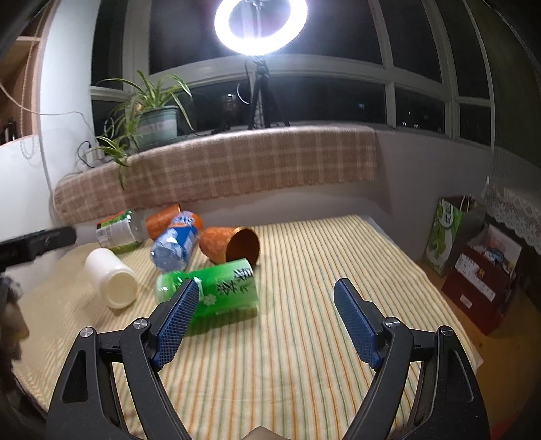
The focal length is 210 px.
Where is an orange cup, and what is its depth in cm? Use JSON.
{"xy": [224, 245], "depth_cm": 27.7}
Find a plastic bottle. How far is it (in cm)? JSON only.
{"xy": [171, 248], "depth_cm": 28.8}
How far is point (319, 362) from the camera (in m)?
0.17
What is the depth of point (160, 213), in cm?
40.6
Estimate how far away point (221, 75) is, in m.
0.90
